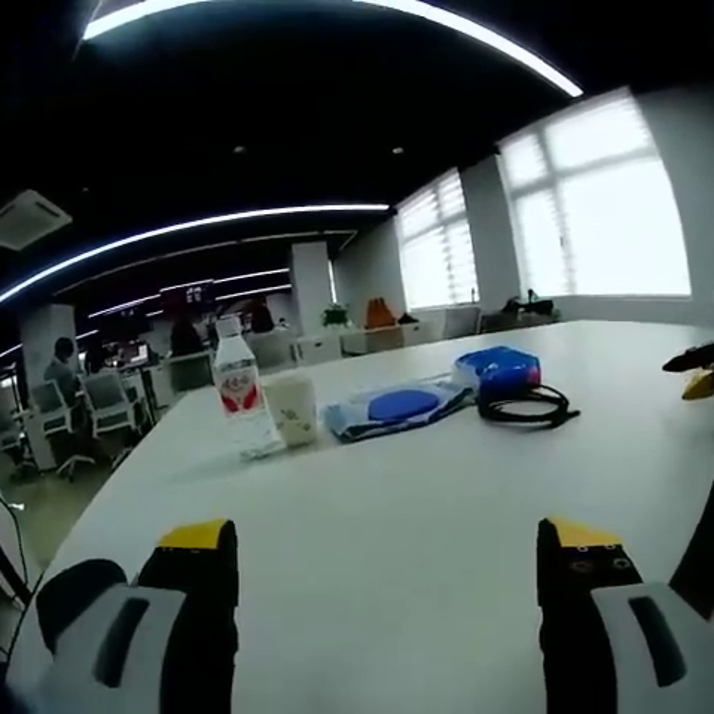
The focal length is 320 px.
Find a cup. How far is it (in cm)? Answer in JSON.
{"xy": [289, 393], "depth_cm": 38.5}
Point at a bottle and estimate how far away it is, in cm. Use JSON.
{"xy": [253, 430], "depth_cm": 36.6}
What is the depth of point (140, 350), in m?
2.67
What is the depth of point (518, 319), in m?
2.52
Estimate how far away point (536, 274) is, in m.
2.82
